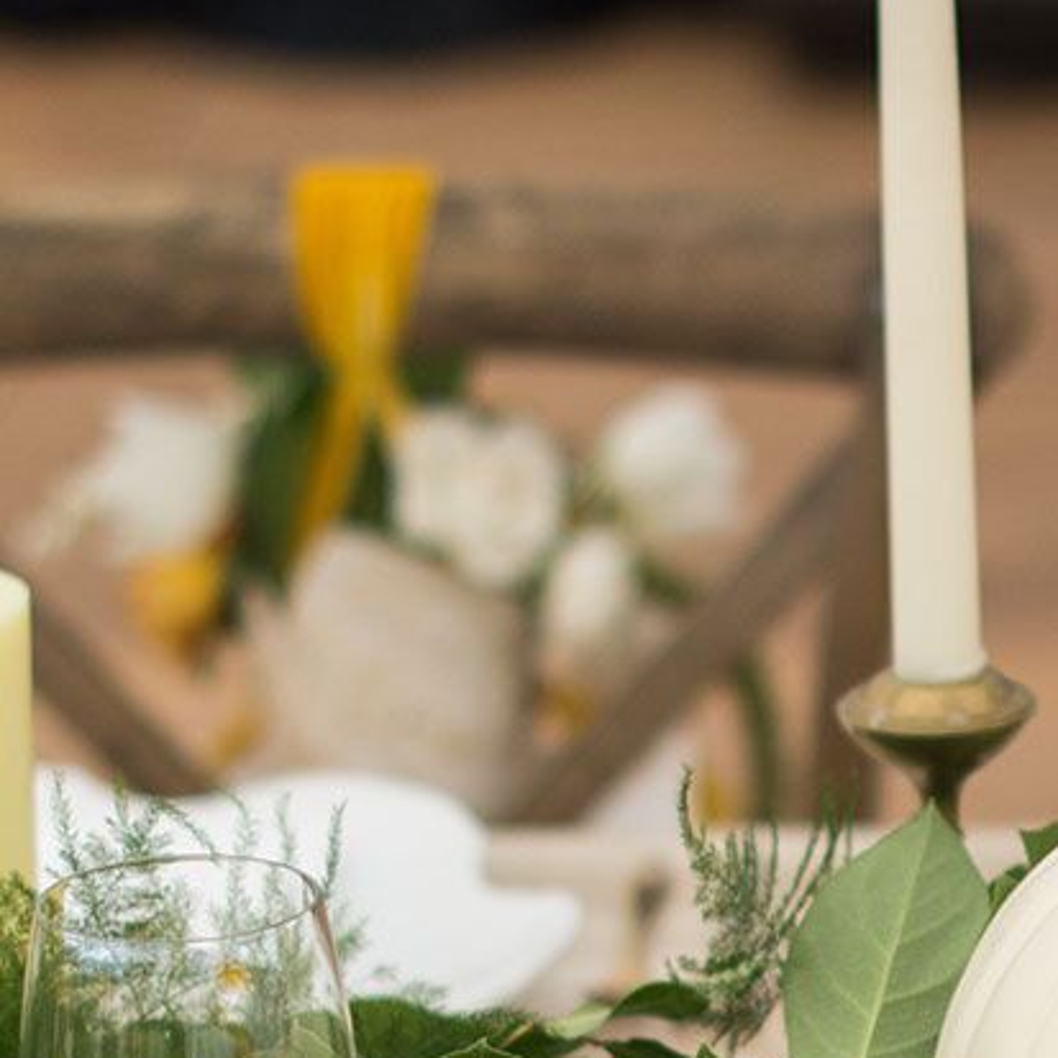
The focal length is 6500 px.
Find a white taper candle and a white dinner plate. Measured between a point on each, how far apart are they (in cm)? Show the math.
White taper candle: pixel (920, 229), depth ≈ 159.9 cm
White dinner plate: pixel (380, 879), depth ≈ 195.6 cm
Offset across the image ≈ 23.5 cm
Depth offset = 195.6 - 159.9 = 35.7 cm
Straight-line distance = sqrt(offset across the image^2 + depth offset^2) = sqrt(23.5^2 + 35.7^2) = 42.7 cm
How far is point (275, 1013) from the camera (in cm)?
143.0
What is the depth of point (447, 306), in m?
2.59
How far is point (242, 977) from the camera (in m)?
1.42
